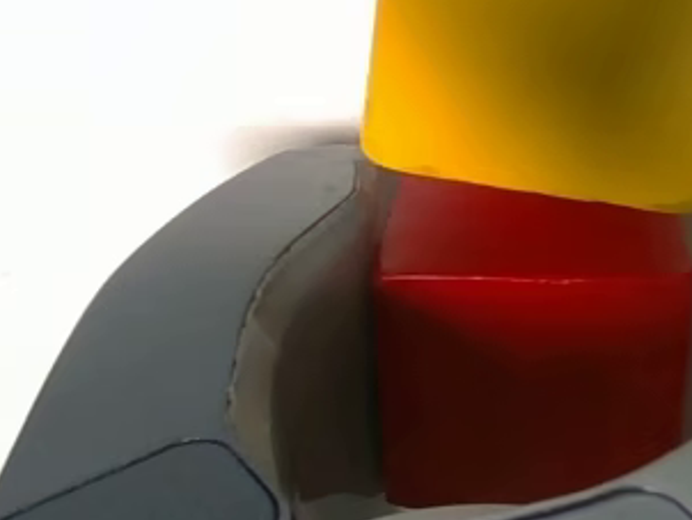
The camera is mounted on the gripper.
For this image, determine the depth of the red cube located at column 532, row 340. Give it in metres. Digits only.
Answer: 0.107
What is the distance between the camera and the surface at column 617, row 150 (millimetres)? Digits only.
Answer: 98
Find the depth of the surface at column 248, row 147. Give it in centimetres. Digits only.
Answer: 15.0
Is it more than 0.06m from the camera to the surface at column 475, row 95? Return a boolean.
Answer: True
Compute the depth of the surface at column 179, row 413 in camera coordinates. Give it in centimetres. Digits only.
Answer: 7.9
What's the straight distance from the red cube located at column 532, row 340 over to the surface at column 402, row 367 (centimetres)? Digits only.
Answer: 1.7
